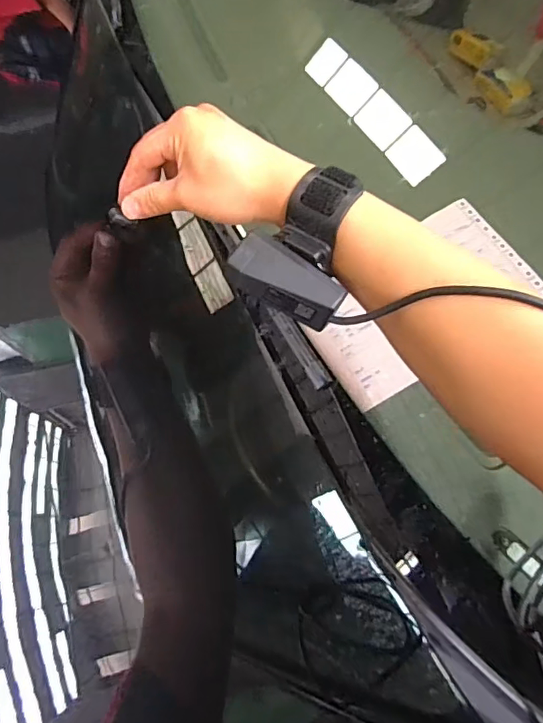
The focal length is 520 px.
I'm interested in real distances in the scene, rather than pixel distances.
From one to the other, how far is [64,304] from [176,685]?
0.986ft

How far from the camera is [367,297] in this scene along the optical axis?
30.8cm

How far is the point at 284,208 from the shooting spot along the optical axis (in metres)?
0.307

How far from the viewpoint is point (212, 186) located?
0.312 metres

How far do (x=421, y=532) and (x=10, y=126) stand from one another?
232.4 centimetres

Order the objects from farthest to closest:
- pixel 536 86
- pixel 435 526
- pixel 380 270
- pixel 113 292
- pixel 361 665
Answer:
pixel 536 86 → pixel 361 665 → pixel 435 526 → pixel 113 292 → pixel 380 270

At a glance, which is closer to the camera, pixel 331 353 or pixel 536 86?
pixel 331 353

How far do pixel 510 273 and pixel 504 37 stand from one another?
1270 millimetres

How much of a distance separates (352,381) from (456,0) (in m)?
1.511

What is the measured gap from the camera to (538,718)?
0.464 metres

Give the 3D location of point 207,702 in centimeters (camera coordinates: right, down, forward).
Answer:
(-5.0, 25.6, 42.4)

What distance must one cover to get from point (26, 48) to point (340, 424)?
57.91 inches

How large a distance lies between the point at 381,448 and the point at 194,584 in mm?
202

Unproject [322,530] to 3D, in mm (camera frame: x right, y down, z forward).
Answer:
(53, 173, 570)

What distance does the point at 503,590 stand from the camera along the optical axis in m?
0.459

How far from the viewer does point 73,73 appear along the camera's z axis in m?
0.984

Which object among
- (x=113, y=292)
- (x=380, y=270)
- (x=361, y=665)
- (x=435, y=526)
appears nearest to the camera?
(x=380, y=270)

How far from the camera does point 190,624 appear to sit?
42.7 cm

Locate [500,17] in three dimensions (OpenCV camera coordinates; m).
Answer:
(0.647, -0.975, 1.375)

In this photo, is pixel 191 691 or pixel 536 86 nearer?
pixel 191 691

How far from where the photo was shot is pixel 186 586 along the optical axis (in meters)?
0.429

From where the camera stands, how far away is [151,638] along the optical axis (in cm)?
42.3

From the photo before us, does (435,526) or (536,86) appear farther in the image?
(536,86)
